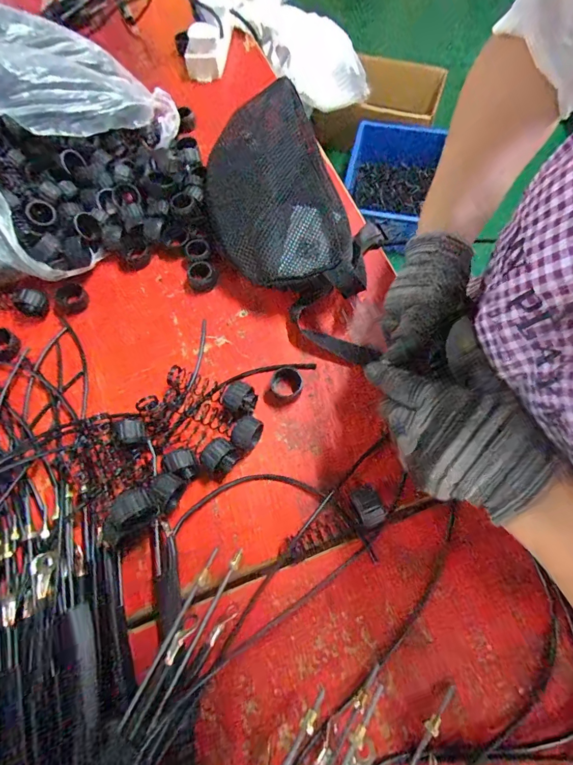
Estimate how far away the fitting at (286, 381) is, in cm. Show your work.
Endpoints: (285, 366), (285, 401)
Actual size ≈ 3.4 cm
Size in pixels = 401 - 366 = 35 px
Focal length ≈ 390 px
Depth = focal length × actual size / size in pixels = 390 × 3.4 / 35 = 37.9 cm
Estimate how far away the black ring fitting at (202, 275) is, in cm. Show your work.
Endpoints: (201, 260), (201, 293)
Actual size ≈ 3.7 cm
Size in pixels = 293 - 260 = 33 px
Depth = focal length × actual size / size in pixels = 390 × 3.7 / 33 = 43.7 cm
